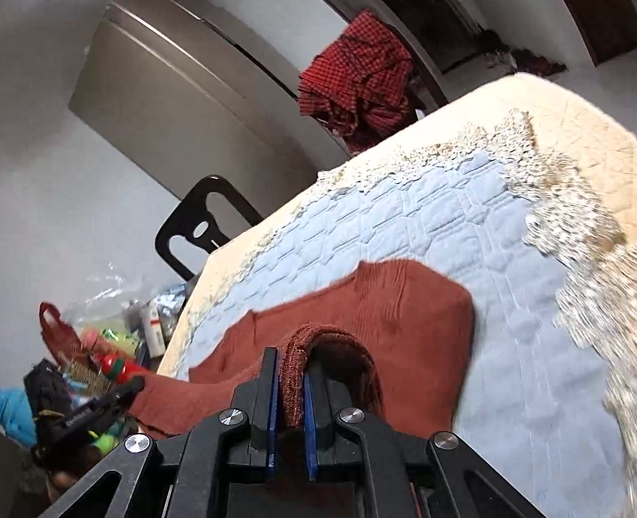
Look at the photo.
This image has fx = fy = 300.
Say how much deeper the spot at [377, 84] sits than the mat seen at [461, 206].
It's 0.615 m deeper.
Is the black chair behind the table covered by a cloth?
No, the black chair is bare.
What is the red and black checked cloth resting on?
It is draped over a dark piece of furniture that looks like a chair.
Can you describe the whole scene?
A black gripper is pinching part of a rust-red knitted garment that lies on a table covered with a pale blue quilted cloth and a cream cloth with a lacy edge. Beyond the table are a black chair, a large grey panel or cabinet and a red and black checked cloth draped over a piece of furniture. At the left there is a clutter of small items, including plastic bags and bottles, near a second black gripper.
